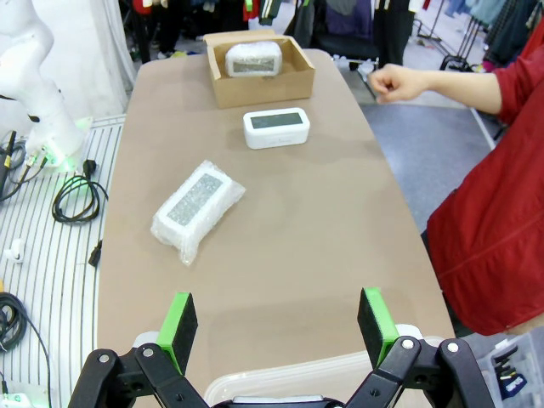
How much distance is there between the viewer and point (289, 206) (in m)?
0.574

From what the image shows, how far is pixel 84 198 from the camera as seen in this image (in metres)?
0.716

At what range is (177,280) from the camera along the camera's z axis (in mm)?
484

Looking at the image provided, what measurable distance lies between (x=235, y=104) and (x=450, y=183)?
1.744m

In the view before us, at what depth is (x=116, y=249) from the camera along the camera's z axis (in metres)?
0.506

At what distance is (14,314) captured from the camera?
1.650 feet

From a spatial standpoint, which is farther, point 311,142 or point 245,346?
point 311,142

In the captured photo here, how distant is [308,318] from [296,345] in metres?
0.048

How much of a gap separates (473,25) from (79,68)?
398.9 centimetres

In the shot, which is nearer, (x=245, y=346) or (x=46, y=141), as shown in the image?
(x=245, y=346)

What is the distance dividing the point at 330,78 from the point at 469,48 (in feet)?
10.960

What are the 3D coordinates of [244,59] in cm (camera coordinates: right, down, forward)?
(-7.2, -38.8, 73.9)

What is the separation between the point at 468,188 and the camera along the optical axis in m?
0.569

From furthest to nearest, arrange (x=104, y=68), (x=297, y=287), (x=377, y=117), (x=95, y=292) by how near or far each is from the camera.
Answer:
(x=377, y=117) > (x=104, y=68) > (x=95, y=292) > (x=297, y=287)

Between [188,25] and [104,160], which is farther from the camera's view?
[188,25]

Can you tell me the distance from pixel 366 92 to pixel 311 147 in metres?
1.986

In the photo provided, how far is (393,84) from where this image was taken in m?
0.553

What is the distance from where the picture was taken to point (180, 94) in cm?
75.2

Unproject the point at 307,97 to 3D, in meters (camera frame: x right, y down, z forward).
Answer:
(0.090, -0.286, 0.753)

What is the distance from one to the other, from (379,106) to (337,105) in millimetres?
1718

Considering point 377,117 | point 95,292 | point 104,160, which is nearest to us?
point 95,292

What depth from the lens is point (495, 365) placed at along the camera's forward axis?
3.723 ft

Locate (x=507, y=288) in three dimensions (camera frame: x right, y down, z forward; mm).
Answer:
(445, 150, 452)
